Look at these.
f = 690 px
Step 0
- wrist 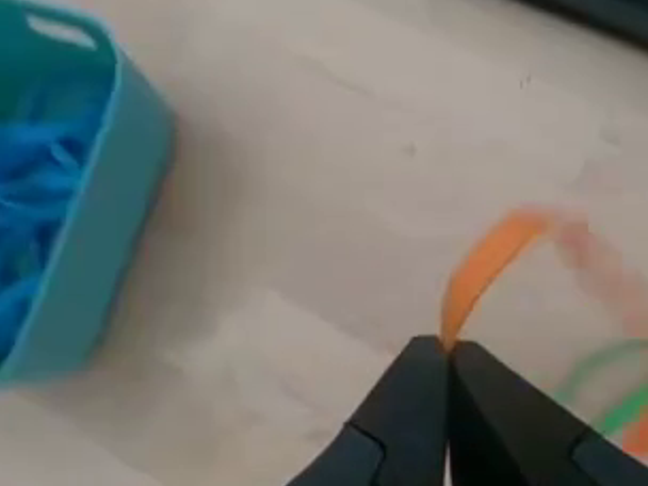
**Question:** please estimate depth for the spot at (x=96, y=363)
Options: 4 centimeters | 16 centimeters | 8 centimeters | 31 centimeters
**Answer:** 31 centimeters

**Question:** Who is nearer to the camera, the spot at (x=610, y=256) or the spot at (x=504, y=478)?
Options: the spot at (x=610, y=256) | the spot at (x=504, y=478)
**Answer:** the spot at (x=504, y=478)

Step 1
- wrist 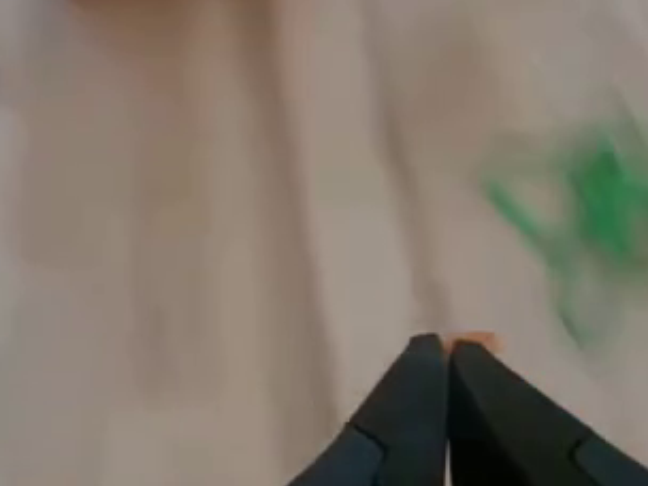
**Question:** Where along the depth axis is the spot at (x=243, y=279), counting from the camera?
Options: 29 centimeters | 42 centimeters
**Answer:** 29 centimeters

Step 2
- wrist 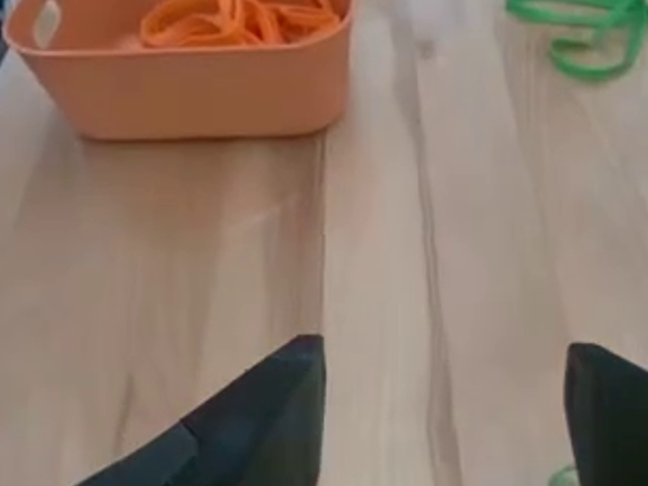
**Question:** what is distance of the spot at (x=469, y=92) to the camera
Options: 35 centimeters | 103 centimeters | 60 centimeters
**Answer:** 35 centimeters

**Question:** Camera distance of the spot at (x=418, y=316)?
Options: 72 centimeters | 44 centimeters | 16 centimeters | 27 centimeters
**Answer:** 27 centimeters

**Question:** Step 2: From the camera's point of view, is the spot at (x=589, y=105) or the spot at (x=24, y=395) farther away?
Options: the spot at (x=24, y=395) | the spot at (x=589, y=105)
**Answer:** the spot at (x=589, y=105)

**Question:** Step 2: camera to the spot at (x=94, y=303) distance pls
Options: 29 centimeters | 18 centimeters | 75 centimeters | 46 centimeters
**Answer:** 29 centimeters

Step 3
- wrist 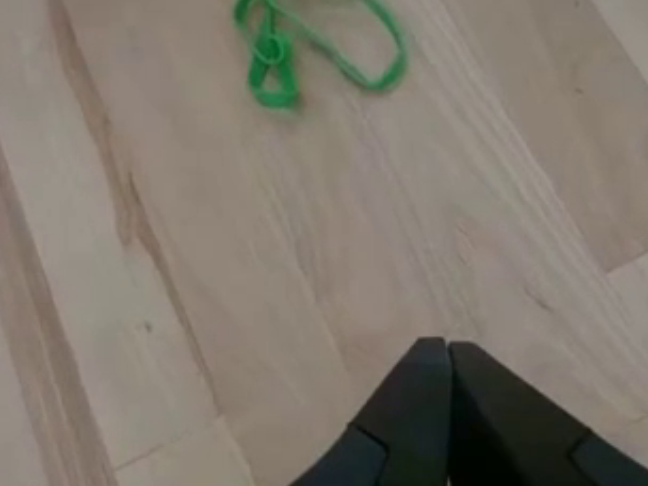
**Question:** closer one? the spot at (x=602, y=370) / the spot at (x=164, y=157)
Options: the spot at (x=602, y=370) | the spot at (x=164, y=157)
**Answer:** the spot at (x=602, y=370)

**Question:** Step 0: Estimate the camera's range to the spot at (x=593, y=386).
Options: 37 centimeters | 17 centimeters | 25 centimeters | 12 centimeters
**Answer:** 25 centimeters

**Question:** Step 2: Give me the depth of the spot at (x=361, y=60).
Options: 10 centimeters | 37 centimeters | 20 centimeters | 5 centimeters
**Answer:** 37 centimeters

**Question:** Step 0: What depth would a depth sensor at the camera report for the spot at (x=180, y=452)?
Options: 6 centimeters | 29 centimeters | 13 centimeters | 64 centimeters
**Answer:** 29 centimeters

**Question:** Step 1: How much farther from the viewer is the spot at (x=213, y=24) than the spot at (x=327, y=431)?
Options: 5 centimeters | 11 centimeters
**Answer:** 11 centimeters

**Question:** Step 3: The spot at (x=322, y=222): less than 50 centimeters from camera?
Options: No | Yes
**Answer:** Yes

